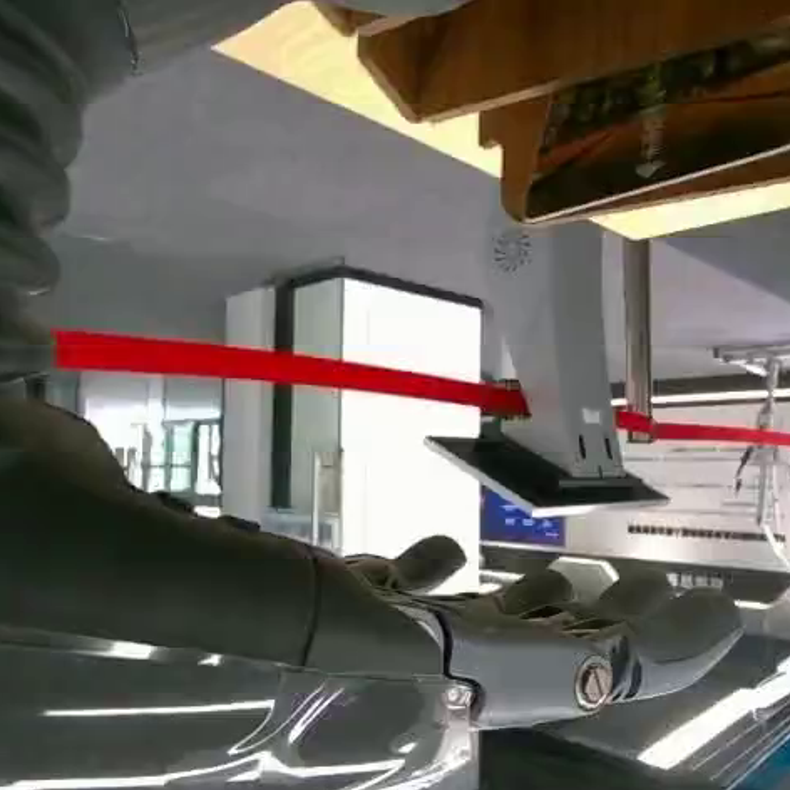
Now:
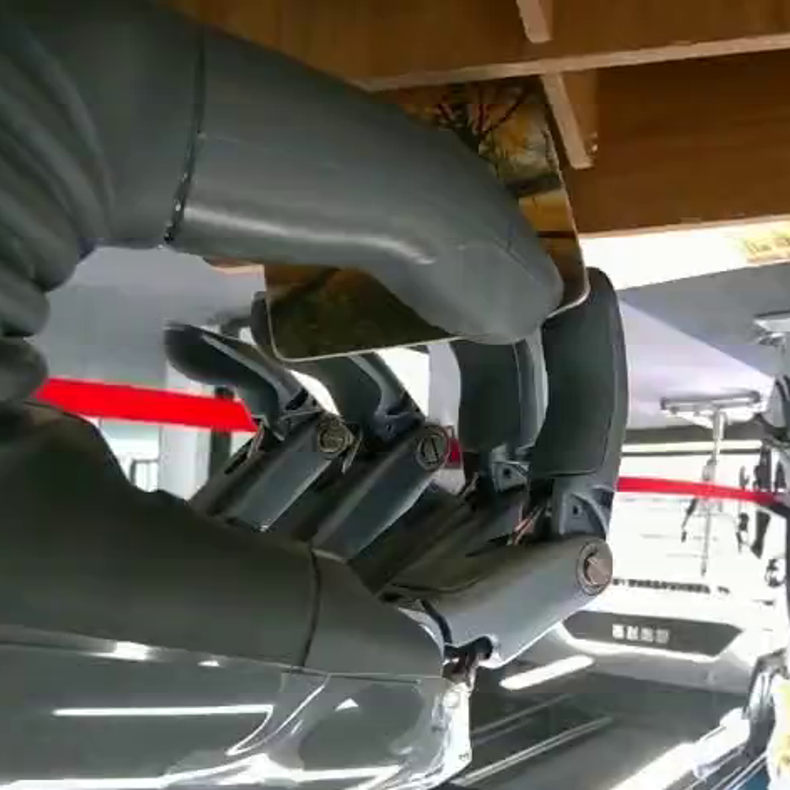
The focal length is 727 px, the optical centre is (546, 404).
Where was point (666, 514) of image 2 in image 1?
[720, 463]
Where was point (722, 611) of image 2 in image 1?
[778, 559]
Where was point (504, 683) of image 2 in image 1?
hidden
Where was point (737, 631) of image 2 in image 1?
out of view
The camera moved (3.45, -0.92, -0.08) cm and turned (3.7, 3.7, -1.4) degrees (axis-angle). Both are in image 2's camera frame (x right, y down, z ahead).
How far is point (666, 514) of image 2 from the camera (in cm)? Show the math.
Match in image 1: (720, 463)
Lens distortion: small
Corrected for the turn = (720, 463) rotated by (-3.7, -3.7, 1.4) degrees = (670, 513)
Shift in x = 670 - 666 = 4 px, too small to triangulate
Depth by eye ≈ 767.4 cm
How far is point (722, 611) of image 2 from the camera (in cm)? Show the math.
Match in image 1: (778, 559)
Lens distortion: small
Corrected for the turn = (778, 559) rotated by (-3.7, -3.7, 1.4) degrees = (726, 611)
Shift in x = 726 - 722 = 4 px, too small to triangulate
Depth by eye ≈ 726.1 cm
